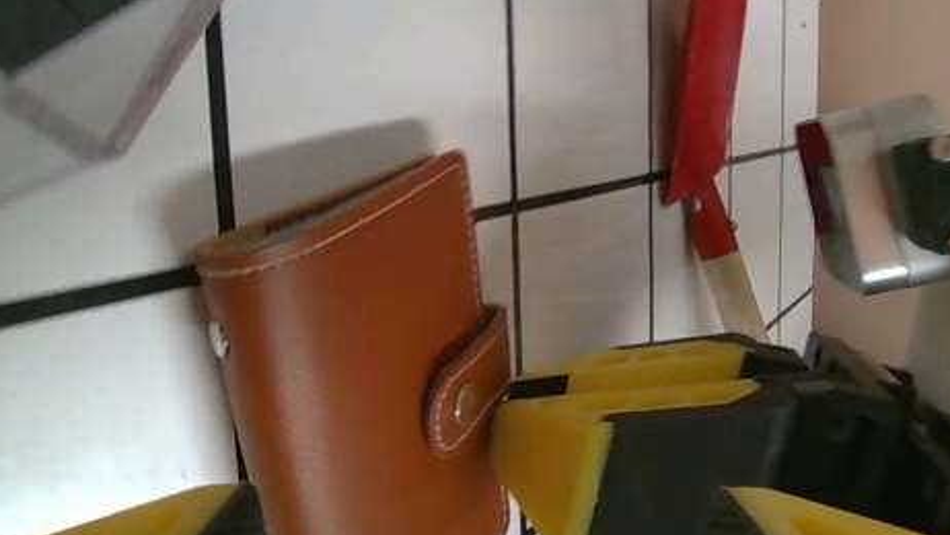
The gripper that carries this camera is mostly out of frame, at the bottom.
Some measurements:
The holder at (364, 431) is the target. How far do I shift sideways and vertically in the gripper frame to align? Left: 22 millimetres and down: 31 millimetres
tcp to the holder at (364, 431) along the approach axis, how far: 53 millimetres
